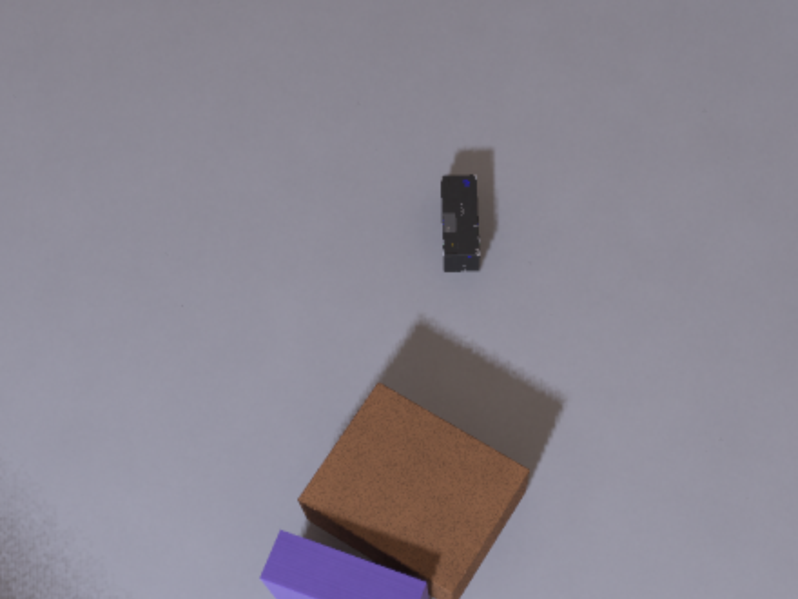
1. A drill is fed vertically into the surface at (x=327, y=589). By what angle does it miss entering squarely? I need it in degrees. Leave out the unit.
0
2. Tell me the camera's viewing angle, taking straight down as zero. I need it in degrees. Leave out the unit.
26
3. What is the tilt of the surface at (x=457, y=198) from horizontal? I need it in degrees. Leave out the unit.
0
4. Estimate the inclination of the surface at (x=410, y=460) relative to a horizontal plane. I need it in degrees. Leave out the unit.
0
